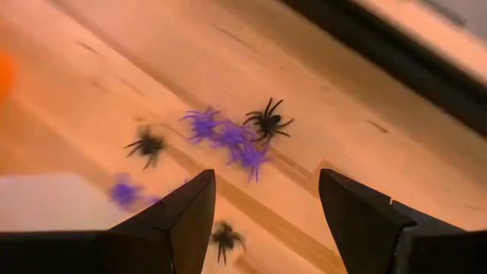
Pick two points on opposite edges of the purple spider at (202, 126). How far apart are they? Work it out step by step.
Real size: about 2.0 cm
Opposite edges: (198, 112), (205, 137)
Size in the image = sqrt((205 - 198)^2 + (137 - 112)^2) = 26 px
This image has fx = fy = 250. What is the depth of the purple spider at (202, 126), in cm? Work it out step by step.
Depth = focal length * real size / size in the image = 250 * 2.0 / 26 = 19.2 cm
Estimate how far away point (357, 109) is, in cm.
16.8
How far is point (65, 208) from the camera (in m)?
0.217
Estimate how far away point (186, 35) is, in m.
0.181
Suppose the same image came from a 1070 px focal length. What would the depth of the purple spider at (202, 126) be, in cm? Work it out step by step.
Depth = focal length * real size / size in the image = 1070 * 2.0 / 26 = 82.3 cm
